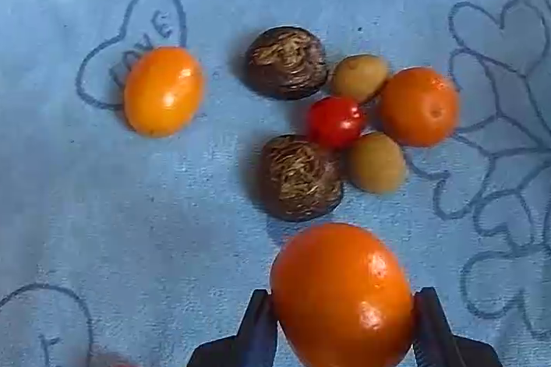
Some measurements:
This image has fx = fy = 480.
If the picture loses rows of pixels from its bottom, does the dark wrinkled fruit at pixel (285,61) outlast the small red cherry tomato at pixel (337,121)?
Yes
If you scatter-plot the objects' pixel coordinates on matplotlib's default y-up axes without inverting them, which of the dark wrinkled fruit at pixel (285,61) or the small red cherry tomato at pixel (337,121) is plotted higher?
The small red cherry tomato
